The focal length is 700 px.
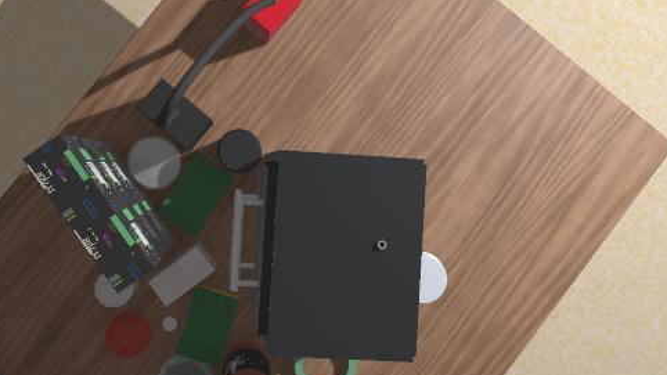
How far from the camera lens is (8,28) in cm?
168.0

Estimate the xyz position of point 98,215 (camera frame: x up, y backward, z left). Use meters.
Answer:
(-0.033, -0.807, 0.276)

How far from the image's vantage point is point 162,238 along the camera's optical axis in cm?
101.3

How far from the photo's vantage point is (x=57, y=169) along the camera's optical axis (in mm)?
798

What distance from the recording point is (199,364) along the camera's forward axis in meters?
1.106

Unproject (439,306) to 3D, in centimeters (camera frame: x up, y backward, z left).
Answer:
(-19.8, -119.9, -17.6)

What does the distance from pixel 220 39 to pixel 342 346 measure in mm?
403

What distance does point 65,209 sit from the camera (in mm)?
801

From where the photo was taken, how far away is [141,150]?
1.084 m

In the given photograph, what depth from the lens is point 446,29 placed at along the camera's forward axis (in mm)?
1185

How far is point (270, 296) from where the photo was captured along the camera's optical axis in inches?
32.60

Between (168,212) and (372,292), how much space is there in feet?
1.342
